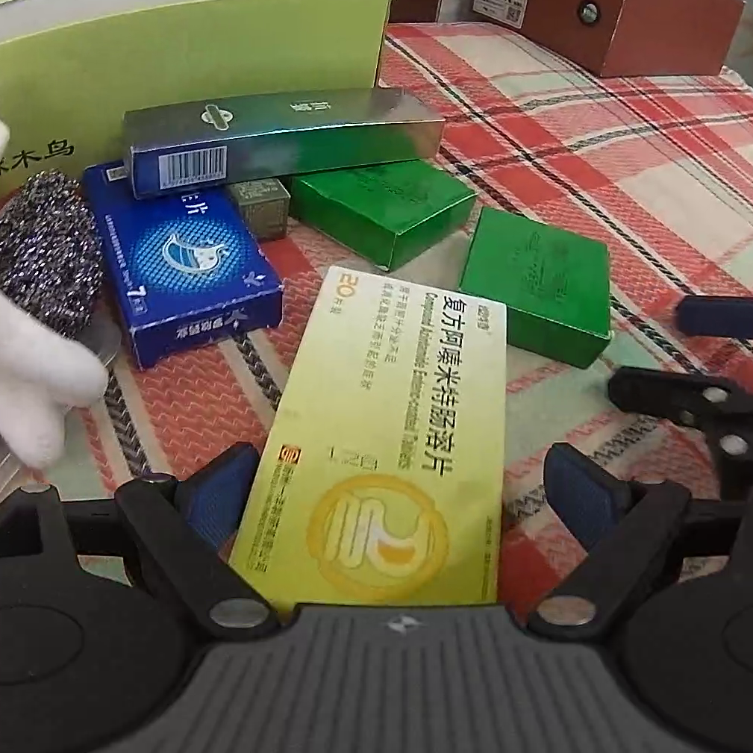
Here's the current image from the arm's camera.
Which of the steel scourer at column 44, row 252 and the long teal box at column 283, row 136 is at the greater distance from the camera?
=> the long teal box
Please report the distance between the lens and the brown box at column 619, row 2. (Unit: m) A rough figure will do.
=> 0.38 m
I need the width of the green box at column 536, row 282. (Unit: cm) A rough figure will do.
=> 6 cm
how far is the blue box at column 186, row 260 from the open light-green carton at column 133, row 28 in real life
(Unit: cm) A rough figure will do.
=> 10 cm
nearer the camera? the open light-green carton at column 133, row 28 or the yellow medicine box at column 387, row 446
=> the yellow medicine box
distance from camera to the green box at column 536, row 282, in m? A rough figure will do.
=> 0.21 m
